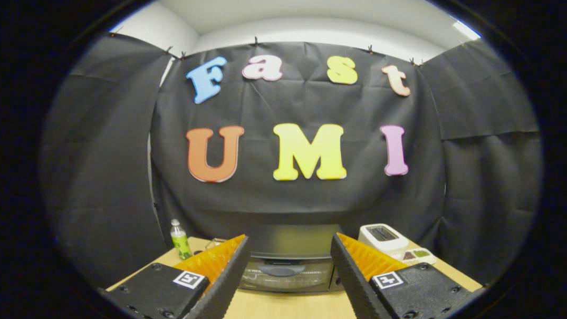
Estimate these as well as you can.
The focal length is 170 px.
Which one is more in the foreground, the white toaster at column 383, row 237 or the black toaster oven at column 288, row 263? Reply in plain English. The black toaster oven is nearer.
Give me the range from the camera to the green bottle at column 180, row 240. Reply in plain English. It's roughly 469 millimetres from the lens.
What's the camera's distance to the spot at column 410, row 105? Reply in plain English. I'd say 833 millimetres.
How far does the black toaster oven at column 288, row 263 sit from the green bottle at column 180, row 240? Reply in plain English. They're about 409 millimetres apart.
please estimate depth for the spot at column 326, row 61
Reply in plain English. It's 918 millimetres away.
